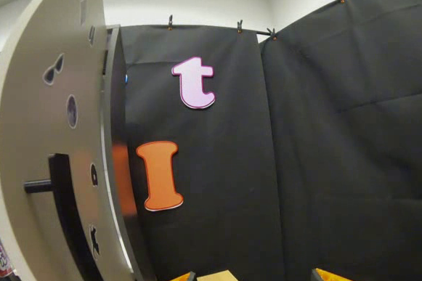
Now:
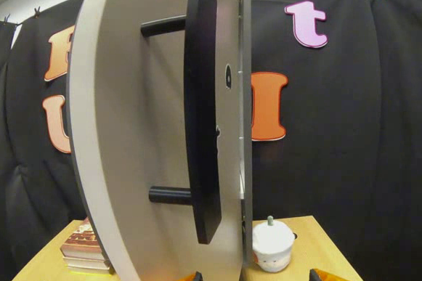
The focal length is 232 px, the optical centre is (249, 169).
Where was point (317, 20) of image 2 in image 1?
[204, 77]
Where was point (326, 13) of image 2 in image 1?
[214, 68]
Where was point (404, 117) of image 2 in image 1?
[299, 162]
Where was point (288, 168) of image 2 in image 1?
[191, 229]
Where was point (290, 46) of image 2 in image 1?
[178, 109]
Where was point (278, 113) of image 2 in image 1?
[172, 181]
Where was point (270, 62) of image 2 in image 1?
[160, 130]
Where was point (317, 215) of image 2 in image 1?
[232, 269]
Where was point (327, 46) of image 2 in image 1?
[214, 104]
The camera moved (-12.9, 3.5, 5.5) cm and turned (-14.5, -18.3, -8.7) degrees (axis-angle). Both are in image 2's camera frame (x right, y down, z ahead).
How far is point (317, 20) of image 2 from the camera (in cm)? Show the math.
Same point in image 1: (204, 77)
Lens distortion: too large to triangulate
Estimated depth ≈ 87.5 cm
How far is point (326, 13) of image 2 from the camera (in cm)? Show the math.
Same point in image 1: (214, 68)
Lens distortion: too large to triangulate
Estimated depth ≈ 86.6 cm
